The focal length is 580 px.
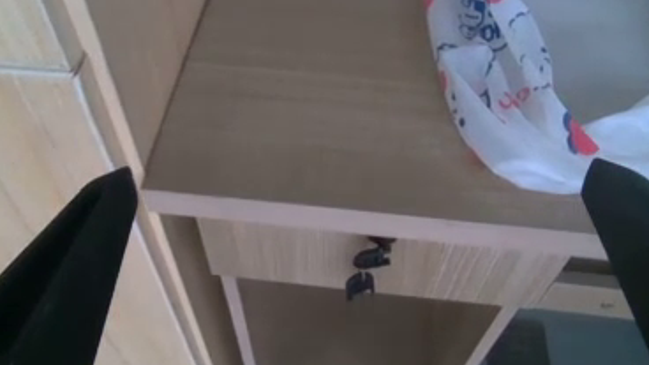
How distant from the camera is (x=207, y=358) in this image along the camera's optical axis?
26.98 inches

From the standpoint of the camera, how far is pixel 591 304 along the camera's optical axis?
1.808 feet

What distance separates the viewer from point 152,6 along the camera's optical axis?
41.1cm

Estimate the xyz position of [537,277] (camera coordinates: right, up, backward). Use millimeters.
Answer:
(172, -77, -477)

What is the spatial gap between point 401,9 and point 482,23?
12.7 cm

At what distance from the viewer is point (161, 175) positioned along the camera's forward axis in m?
0.420

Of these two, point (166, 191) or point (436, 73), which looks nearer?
point (166, 191)

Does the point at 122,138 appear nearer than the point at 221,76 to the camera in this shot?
Yes

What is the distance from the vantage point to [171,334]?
0.609m

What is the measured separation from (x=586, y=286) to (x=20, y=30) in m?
0.458

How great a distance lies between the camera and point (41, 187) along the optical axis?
1.355ft

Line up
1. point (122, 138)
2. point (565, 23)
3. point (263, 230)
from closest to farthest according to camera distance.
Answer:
point (122, 138) < point (263, 230) < point (565, 23)

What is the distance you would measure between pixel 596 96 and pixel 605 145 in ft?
0.378

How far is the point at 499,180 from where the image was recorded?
429 millimetres

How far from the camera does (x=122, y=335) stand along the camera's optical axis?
0.626m

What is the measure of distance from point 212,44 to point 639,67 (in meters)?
0.356

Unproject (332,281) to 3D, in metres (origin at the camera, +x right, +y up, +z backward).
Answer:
(0.008, -0.087, -0.514)

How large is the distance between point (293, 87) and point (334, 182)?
101mm

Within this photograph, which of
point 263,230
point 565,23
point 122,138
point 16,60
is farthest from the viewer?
point 565,23

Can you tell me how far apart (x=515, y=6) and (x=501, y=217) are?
14.9cm

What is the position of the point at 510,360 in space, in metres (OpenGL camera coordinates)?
(0.344, -0.328, -1.079)

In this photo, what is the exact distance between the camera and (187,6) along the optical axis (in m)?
0.489

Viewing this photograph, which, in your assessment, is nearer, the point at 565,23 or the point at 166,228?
the point at 166,228
